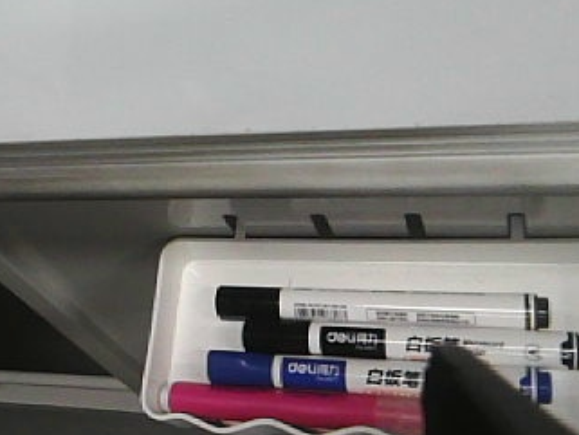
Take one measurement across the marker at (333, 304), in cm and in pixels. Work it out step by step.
True span: about 14.5 cm
Edges: (215, 300), (548, 312)
Span in pixels = sqrt((548 - 215)^2 + (312 - 300)^2) = 333 px
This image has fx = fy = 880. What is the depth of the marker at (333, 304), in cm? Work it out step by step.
Depth = focal length * true span / span in pixels = 880 * 14.5 / 333 = 38.3 cm
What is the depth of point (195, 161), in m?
0.270
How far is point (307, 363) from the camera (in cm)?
39.8
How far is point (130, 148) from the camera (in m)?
0.277
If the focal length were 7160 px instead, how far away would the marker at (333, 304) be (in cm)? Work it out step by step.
Depth = focal length * true span / span in pixels = 7160 * 14.5 / 333 = 311.8 cm
